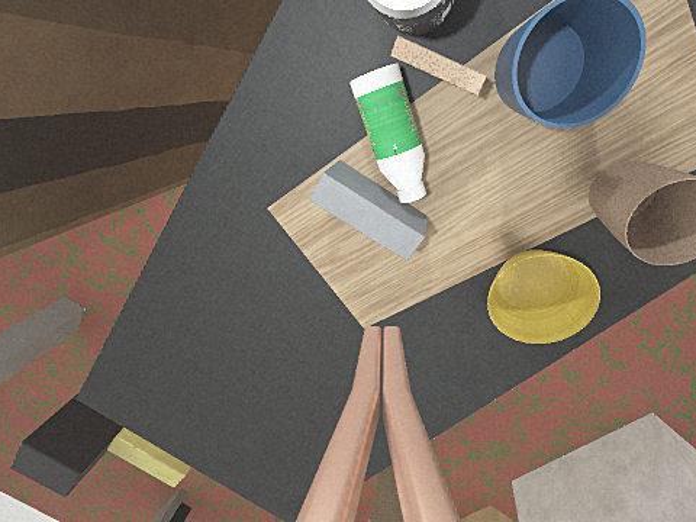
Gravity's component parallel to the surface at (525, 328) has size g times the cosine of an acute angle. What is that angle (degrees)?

19 degrees

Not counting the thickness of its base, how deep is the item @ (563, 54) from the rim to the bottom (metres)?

0.101 meters

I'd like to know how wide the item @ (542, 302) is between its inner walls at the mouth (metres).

0.115 meters

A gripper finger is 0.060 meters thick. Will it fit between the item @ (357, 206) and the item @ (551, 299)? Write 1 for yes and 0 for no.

1

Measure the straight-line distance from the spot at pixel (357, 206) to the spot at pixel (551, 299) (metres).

0.271 meters

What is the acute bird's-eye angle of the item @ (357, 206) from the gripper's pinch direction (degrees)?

30 degrees

